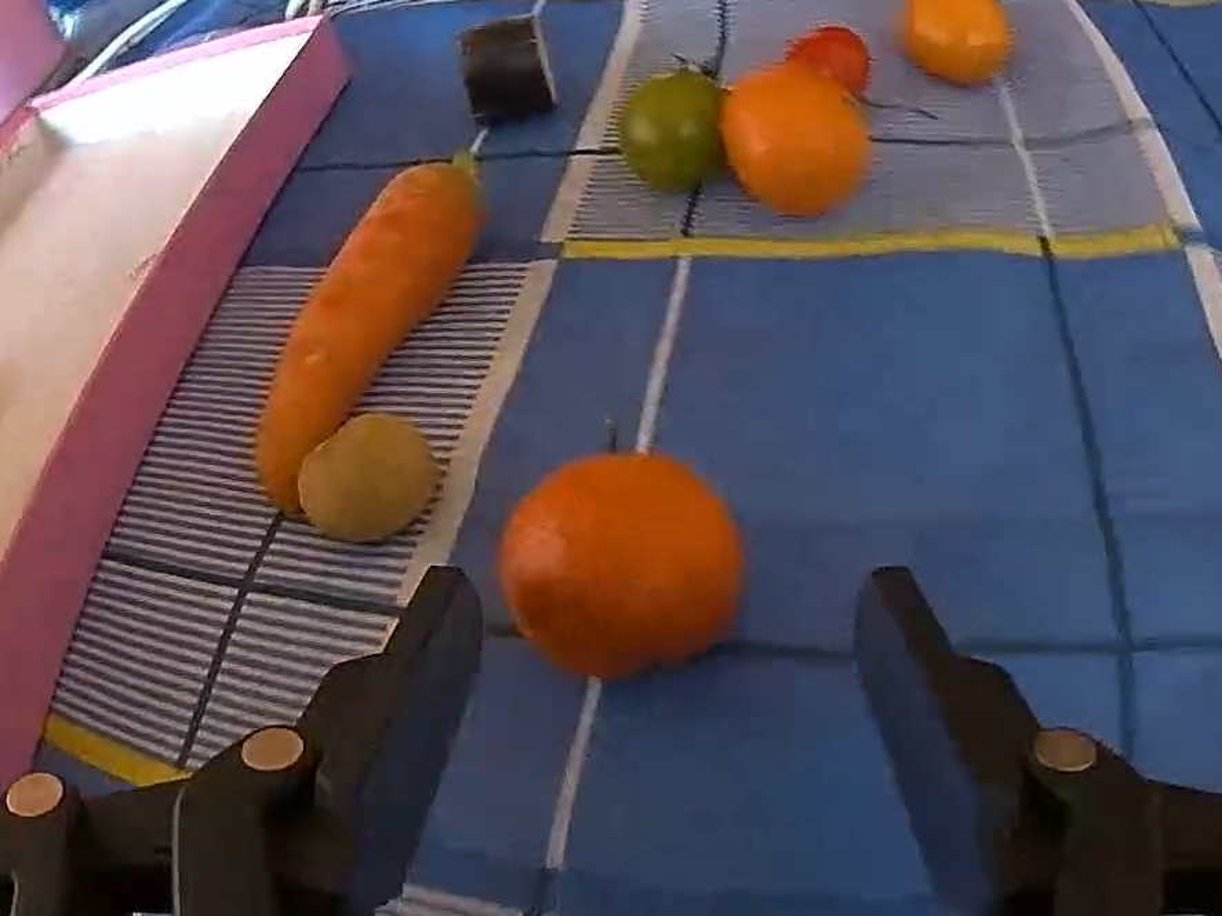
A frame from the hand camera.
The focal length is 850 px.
Viewed from the camera, which direction does the carrot move if it trades places with the large orange at <624, 560>: right or left? right
Bucketing x into two bins where bin 0 is the right half, which does the carrot fall in, column 0 or column 1? column 1
Pushing a blind up over this picture from the bottom, which disappears first: the carrot or the large orange at <624, 560>? the large orange
